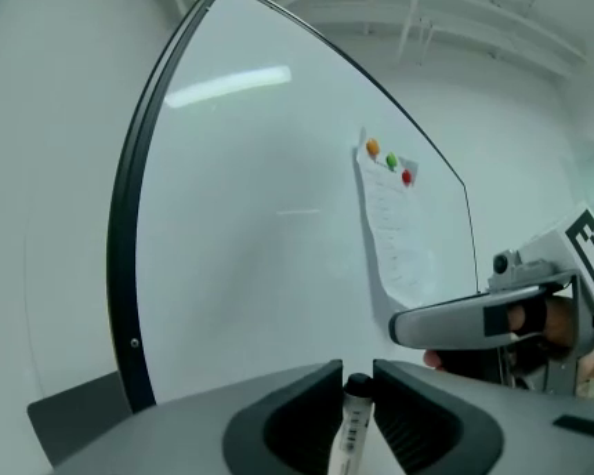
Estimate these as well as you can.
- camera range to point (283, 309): 19.0 cm
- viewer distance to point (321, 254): 22.7 cm
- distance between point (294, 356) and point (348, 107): 36.6 cm
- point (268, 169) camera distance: 20.9 cm
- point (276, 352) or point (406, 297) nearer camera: point (276, 352)
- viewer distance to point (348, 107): 31.3 cm
